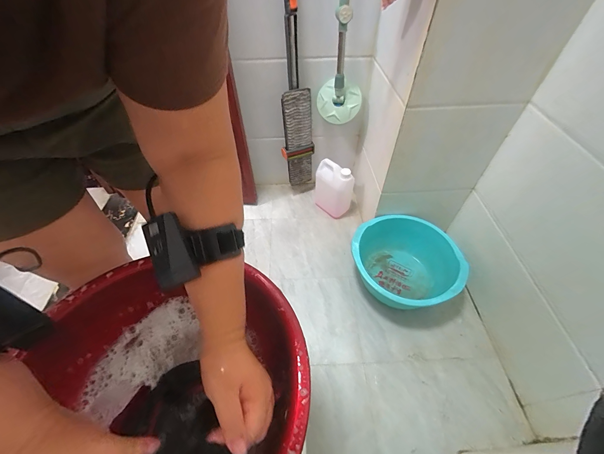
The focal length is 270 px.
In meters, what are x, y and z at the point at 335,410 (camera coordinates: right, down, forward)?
(0.094, 0.519, 0.771)

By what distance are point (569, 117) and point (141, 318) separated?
1002mm

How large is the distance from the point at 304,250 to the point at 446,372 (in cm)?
61.4

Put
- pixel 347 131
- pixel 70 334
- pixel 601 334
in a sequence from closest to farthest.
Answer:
pixel 70 334, pixel 601 334, pixel 347 131

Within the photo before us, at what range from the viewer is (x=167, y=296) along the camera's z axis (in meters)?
0.463

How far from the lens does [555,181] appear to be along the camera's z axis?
65.6 centimetres

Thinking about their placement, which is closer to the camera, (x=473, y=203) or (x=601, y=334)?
(x=601, y=334)

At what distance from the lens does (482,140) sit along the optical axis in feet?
2.399

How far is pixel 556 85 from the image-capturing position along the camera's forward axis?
627 mm

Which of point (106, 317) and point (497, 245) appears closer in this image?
point (106, 317)

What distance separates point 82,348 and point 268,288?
11.34 inches

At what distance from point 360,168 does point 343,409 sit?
0.839 meters

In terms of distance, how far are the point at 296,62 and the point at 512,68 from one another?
1.896 feet

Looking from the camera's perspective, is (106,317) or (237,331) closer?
(237,331)

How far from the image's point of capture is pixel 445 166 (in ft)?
2.804

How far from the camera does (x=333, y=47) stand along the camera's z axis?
80.9cm

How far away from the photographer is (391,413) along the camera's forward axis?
74.8 cm

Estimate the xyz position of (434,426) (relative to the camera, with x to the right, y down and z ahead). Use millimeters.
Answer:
(352, 531, 724)

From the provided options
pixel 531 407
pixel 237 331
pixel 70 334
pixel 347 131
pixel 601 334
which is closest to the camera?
pixel 237 331

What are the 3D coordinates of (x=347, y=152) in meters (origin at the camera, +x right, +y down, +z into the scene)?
(0.190, -0.311, 1.134)

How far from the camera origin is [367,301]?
937 mm

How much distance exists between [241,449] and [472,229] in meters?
0.975

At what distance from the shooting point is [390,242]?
3.609ft
